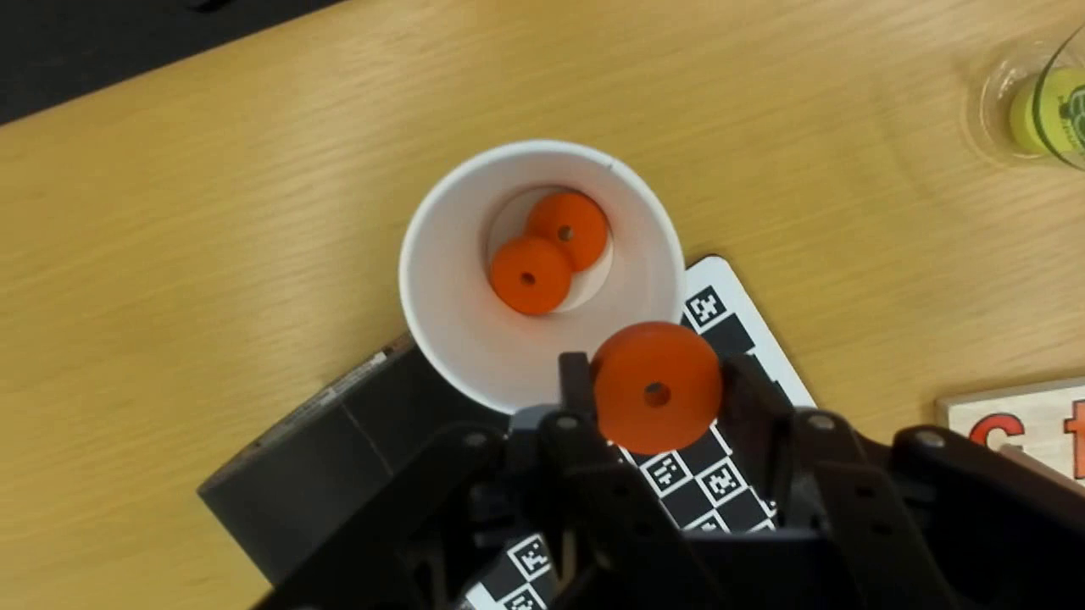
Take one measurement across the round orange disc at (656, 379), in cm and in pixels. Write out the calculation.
Real span ≈ 3.5 cm
Edge pixels: (649, 322), (666, 452)
Span in pixels = √((666 − 649)² + (452 − 322)²) = 131 px
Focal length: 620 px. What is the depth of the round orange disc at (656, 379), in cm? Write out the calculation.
Depth = focal length × real span ÷ span in pixels = 620 × 3.5 ÷ 131 = 16.6 cm
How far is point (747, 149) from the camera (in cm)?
28.5
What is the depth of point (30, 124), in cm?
29.7
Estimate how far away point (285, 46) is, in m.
0.285
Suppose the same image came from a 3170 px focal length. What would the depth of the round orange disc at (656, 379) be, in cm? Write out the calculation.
Depth = focal length × real span ÷ span in pixels = 3170 × 3.5 ÷ 131 = 84.7 cm
